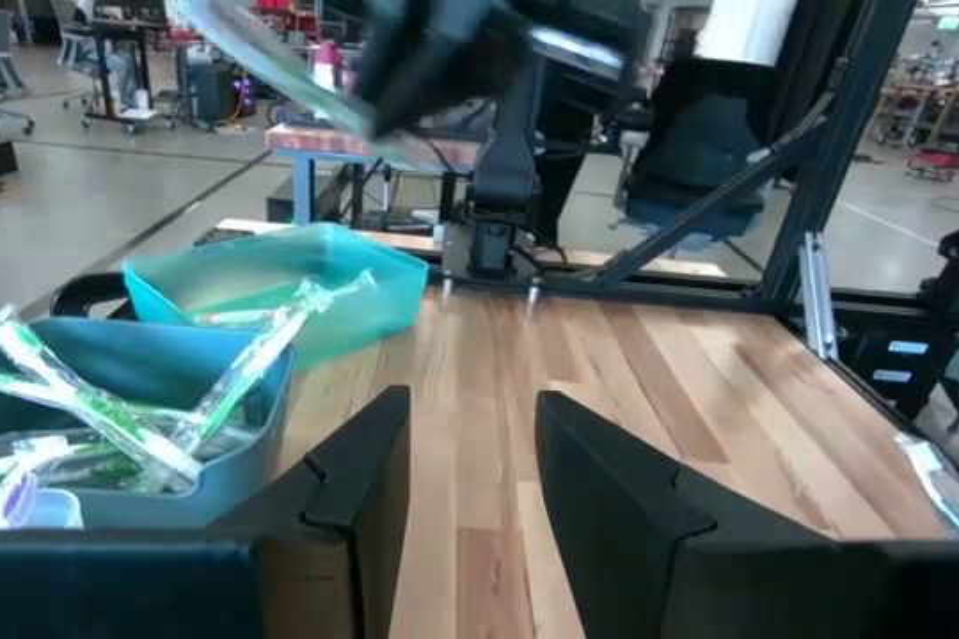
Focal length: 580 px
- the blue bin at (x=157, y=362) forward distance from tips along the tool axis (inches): 11.7
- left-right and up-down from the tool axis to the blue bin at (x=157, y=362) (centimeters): 21.0 left and 11.9 down
